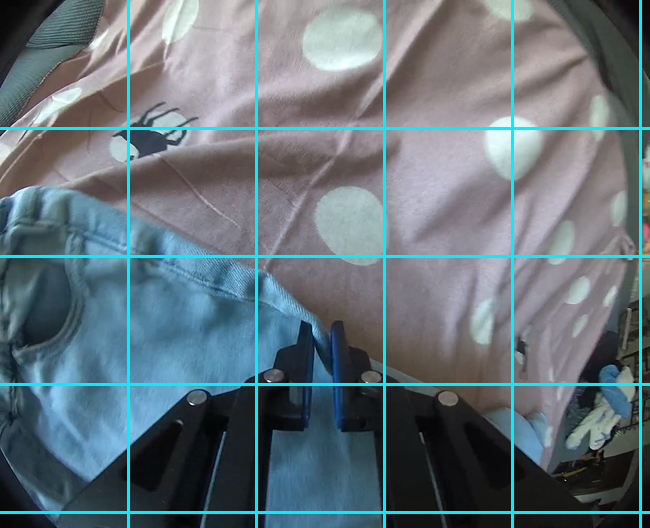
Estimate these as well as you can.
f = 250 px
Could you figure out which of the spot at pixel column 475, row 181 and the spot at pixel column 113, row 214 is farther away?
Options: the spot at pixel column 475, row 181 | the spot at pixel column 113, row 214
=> the spot at pixel column 475, row 181
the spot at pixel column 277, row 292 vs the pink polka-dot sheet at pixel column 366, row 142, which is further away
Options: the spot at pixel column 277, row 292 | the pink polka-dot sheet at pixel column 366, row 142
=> the pink polka-dot sheet at pixel column 366, row 142
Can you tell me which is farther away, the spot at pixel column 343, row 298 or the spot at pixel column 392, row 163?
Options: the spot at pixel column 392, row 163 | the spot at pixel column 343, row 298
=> the spot at pixel column 392, row 163
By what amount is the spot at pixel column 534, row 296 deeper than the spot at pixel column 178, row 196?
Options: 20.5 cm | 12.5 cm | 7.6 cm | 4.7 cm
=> 12.5 cm
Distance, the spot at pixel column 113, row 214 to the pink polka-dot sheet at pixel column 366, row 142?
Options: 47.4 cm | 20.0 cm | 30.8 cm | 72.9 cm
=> 20.0 cm
